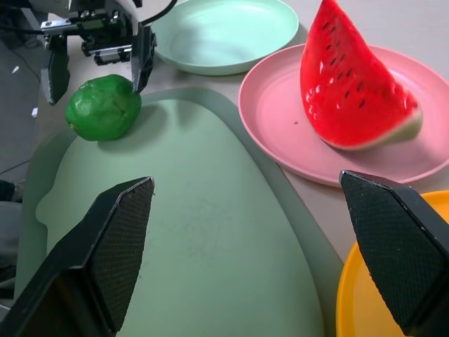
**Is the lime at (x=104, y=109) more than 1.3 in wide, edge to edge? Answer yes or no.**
yes

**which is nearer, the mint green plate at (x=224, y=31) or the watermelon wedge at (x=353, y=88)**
It's the watermelon wedge.

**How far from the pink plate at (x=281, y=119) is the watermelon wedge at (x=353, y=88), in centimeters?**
About 7.5 cm apart.

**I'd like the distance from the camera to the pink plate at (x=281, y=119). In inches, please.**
Close to 10.5 in.

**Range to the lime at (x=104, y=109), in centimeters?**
Depth: 24.5 cm.

